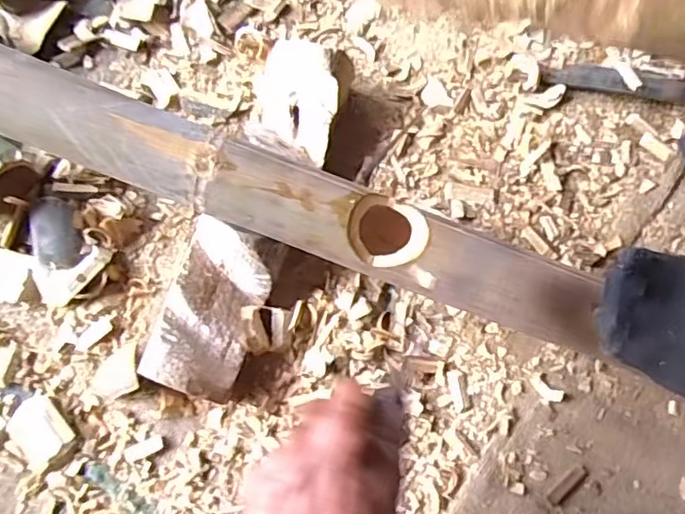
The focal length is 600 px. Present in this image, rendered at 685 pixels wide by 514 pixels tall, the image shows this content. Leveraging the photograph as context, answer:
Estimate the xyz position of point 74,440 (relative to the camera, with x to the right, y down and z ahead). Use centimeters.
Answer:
(-20.2, 13.9, 45.0)

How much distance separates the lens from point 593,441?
0.461 meters

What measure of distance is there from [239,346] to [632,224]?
33.8cm

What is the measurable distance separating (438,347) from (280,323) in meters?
0.128

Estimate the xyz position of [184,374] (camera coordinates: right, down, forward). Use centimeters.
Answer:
(-11.2, 8.3, 42.2)

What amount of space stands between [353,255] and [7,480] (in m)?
0.316

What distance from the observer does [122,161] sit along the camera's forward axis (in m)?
0.411

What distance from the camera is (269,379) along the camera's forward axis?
0.475 meters

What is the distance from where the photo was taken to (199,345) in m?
0.444

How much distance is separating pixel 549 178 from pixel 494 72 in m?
0.109

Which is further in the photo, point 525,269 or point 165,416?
point 165,416

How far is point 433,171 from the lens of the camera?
0.515 m

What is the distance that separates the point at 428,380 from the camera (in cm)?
47.3

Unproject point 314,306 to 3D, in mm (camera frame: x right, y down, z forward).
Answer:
(-23, 40, 479)

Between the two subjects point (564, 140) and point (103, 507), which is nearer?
point (103, 507)

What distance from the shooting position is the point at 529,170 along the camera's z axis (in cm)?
50.9

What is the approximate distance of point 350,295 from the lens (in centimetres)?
48.0

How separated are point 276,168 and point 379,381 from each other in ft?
0.600

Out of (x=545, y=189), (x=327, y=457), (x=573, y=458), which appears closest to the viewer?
(x=327, y=457)

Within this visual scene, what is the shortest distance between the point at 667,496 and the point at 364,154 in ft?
1.178

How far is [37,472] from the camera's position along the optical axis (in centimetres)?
45.3

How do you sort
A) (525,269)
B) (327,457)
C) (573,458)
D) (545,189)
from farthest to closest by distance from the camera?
(545,189) → (573,458) → (525,269) → (327,457)
